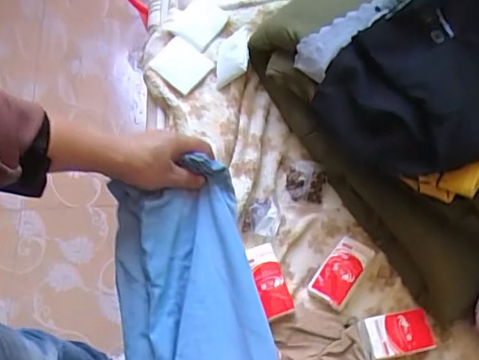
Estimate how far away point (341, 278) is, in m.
0.714
